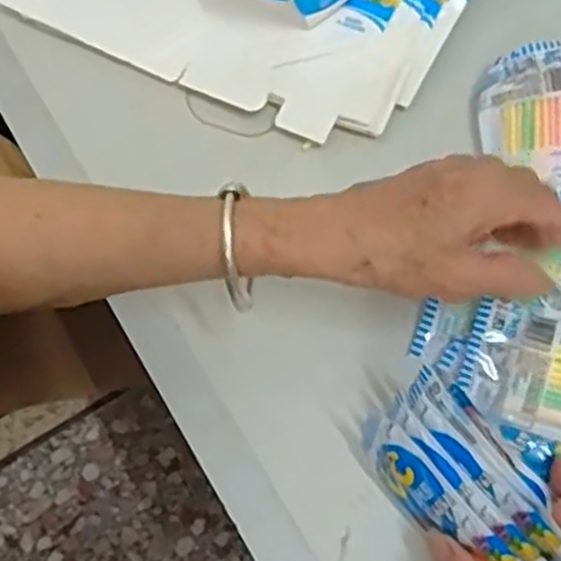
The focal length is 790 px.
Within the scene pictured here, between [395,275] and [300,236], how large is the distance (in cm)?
4.4

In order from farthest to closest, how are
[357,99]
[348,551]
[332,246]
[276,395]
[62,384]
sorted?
[62,384] → [357,99] → [276,395] → [348,551] → [332,246]

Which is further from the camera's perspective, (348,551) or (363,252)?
(348,551)

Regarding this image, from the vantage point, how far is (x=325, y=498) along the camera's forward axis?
0.39 m

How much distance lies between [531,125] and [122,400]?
797 mm

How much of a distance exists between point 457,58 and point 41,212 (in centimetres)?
26.9

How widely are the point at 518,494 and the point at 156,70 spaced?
0.34 metres

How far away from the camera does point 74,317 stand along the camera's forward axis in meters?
0.84

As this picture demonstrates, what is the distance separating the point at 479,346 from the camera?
0.39 metres

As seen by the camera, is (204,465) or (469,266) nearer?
(469,266)

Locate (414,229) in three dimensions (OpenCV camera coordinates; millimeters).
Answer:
(57, -21, 330)

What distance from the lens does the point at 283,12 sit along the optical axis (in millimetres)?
497

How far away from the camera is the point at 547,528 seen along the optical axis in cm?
30.8

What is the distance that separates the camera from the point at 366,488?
387mm

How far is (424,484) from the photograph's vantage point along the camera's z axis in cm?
33.4

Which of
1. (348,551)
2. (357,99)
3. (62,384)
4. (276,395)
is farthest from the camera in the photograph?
(62,384)

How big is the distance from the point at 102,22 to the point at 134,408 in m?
0.68

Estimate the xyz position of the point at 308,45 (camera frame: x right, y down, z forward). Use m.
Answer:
(0.018, -0.142, 0.484)

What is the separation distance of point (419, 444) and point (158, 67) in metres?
0.30

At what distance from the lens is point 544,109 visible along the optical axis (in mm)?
443

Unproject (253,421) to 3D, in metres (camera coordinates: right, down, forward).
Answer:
(-0.013, 0.073, 0.408)

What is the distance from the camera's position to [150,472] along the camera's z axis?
1060 millimetres

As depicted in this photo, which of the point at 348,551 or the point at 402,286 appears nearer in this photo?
the point at 402,286
